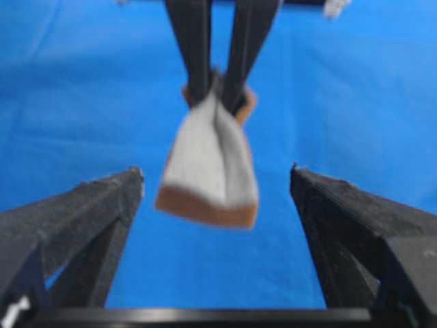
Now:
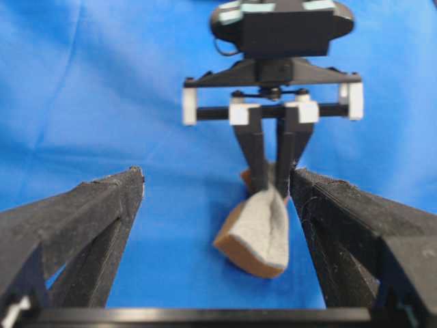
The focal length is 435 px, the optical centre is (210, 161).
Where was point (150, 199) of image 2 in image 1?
hidden
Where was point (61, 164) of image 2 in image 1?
[43, 145]
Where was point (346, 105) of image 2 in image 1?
moved
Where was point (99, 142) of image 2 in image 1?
[84, 122]
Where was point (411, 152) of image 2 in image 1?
[415, 147]
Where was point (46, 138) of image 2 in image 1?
[27, 115]
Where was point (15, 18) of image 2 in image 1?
out of view
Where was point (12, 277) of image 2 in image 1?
on the gripper
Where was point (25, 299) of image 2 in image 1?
on the gripper
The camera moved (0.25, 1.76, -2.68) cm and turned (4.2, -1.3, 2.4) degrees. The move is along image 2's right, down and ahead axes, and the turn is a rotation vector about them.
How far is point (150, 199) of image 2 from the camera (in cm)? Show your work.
Same point in image 1: hidden, so can't triangulate
Estimated depth ≈ 39.9 cm
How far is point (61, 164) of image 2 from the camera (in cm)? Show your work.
Same point in image 1: (43, 145)
Lens distortion: small
Corrected for the turn = (43, 145) rotated by (-4.2, 1.3, -2.4) degrees = (54, 184)
Shift in y = 184 − 164 = 20 px
Pixels from centre = 184 − 161 = 23 px
Depth = (focal length × move down − pixels from centre × move ahead) / shift = (435 × 1.76 − 23 × (-2.68)) / 20 = (765.6 − (-61.64)) / 20 = 827.24 / 20 = 41.4 cm
